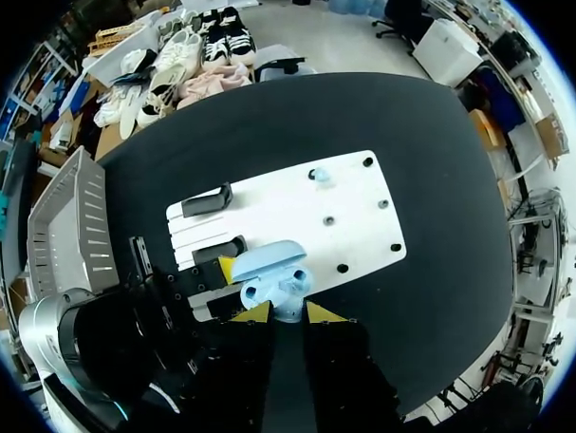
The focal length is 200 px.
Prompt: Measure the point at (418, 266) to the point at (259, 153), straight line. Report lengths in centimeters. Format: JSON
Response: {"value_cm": 28.3}

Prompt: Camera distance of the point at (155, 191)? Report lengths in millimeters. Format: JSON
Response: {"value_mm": 248}

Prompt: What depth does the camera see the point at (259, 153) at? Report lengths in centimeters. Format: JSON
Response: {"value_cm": 26.0}

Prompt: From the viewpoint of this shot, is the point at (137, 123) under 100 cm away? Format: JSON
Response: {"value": true}

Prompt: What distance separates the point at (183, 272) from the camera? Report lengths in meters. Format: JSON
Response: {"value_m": 0.123}

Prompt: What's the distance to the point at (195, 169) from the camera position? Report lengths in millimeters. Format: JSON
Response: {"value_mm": 254}

